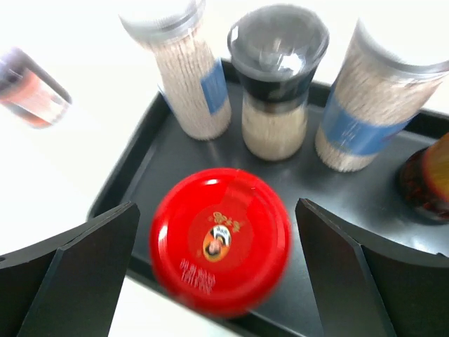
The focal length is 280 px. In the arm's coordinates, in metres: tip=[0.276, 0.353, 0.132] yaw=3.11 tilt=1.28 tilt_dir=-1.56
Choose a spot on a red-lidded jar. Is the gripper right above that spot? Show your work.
Red-lidded jar: at (220, 234)
Spot straight below the gripper: (216, 206)
Offset right in the picture ~ 0.006 m
Offset up in the picture ~ -0.019 m
Picture right, in the arm's axes = (cos(yaw), sin(yaw)) = (cos(3.11), sin(3.11)) = (-1.000, 0.032)
Picture up, in the arm's axes = (-sin(yaw), cos(yaw)) = (-0.032, -1.000)
Move = offset right * picture right + offset up * picture up = 0.006 * (-1.000, 0.032) + (-0.019) * (-0.032, -1.000) = (-0.005, 0.019) m
New position = tip + move = (0.276, 0.353) + (-0.005, 0.019) = (0.271, 0.372) m
Distance to move = sqrt((-0.005)**2 + 0.019**2) = 0.01965 m
Lined up (within 0.02 m)? 0.01965 < 0.02, so yes
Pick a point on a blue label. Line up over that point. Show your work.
Blue label: at (356, 137)
Spot straight below the gripper: (216, 206)
Offset right in the picture ~ 0.095 m
Offset up in the picture ~ 0.060 m
Picture right, in the arm's axes = (cos(yaw), sin(yaw)) = (cos(3.11), sin(3.11)) = (-1.000, 0.032)
Picture up, in the arm's axes = (-sin(yaw), cos(yaw)) = (-0.032, -1.000)
Move = offset right * picture right + offset up * picture up = 0.095 * (-1.000, 0.032) + 0.060 * (-0.032, -1.000) = (-0.097, -0.057) m
New position = tip + move = (0.276, 0.353) + (-0.097, -0.057) = (0.179, 0.296) m
Distance to move = sqrt((-0.097)**2 + (-0.057)**2) = 0.113 m
Already lined up (within 0.02 m)? 0.113 >= 0.02, so no
